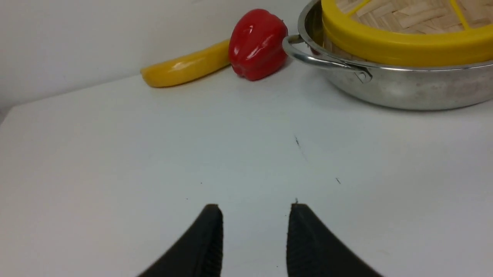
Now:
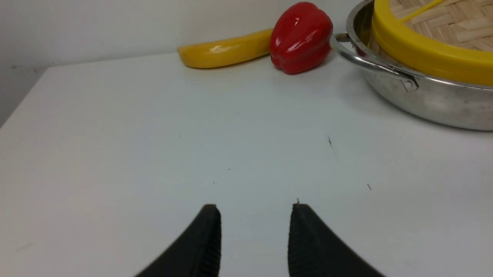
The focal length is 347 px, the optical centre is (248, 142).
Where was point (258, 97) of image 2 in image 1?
[224, 108]
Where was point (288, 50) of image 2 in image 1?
[247, 58]
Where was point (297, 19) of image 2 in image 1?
[251, 27]
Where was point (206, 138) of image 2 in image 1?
[177, 156]
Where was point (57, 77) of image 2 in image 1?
[22, 116]
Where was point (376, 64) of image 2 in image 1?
[329, 61]
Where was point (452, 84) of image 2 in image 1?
[402, 69]
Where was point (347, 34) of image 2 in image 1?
[299, 35]
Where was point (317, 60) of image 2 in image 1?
[278, 64]
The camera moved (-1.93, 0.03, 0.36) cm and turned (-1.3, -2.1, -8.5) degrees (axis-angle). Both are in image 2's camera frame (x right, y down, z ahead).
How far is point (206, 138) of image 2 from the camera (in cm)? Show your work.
In image 1: (177, 156)
Lens distortion: small
With the camera's turn undone = (177, 156) rotated by (1.3, 2.1, 8.5) degrees = (189, 138)
Shift in x = 189 − 206 = -17 px
Pixels from centre = 189 − 248 = -59 px
Depth = (focal length × move right − pixels from centre × move ahead) / shift = (347 × (-1.93) − (-59) × 0.36) / (-17) = (-669.71 − (-21.24)) / (-17) = -648.47 / (-17) = 38.1 cm
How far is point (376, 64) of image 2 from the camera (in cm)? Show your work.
In image 1: (329, 61)
Lens distortion: small
With the camera's turn undone = (329, 61) rotated by (1.3, 2.1, 8.5) degrees = (355, 66)
Shift in x = 355 − 376 = -21 px
Pixels from centre = 355 − 248 = 107 px
Depth = (focal length × move right − pixels from centre × move ahead) / shift = (347 × (-1.93) − 107 × 0.36) / (-21) = (-669.71 − 38.52) / (-21) = -708.23 / (-21) = 33.7 cm
